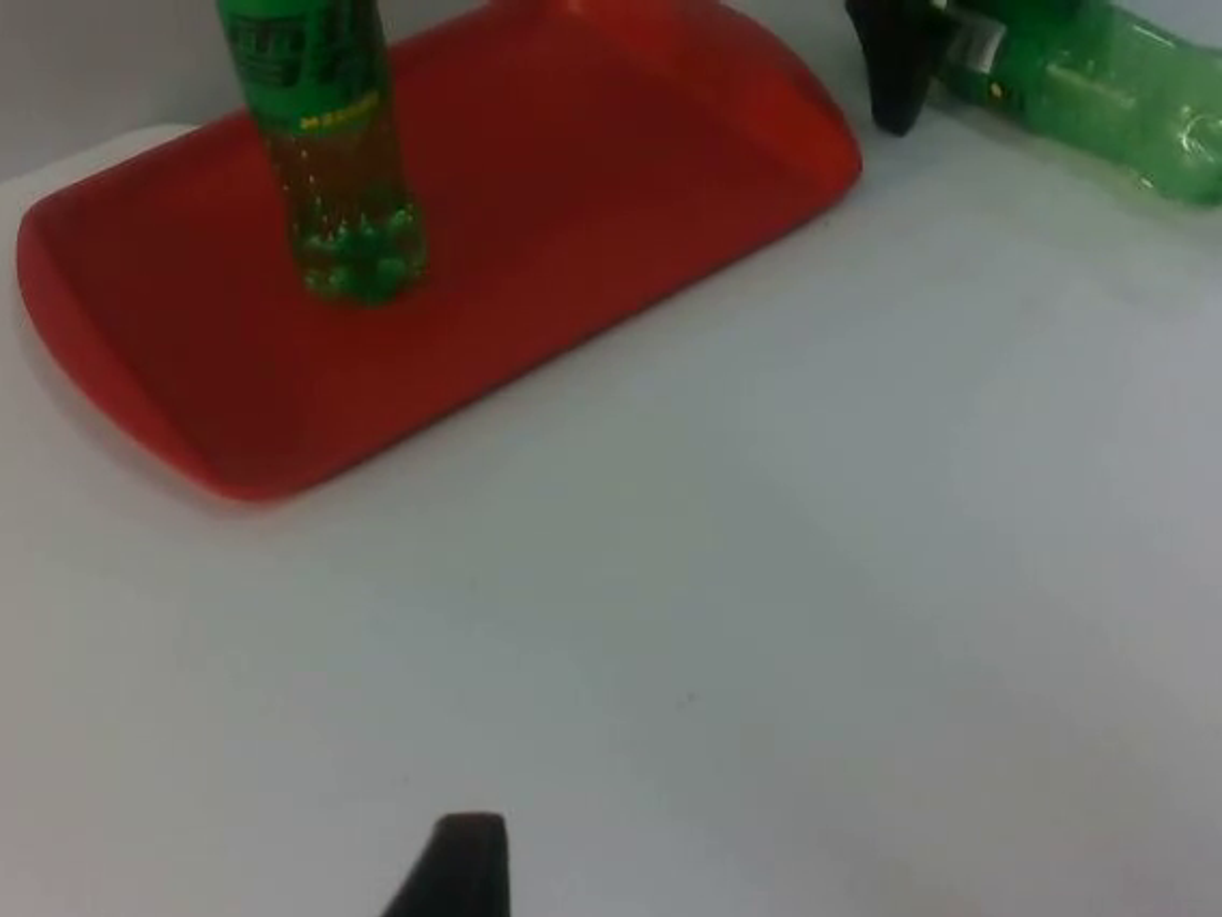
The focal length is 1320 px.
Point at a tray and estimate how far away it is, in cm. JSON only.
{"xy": [556, 194], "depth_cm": 65.2}
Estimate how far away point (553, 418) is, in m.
0.558
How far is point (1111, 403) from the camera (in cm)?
53.4
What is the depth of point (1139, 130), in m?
0.591
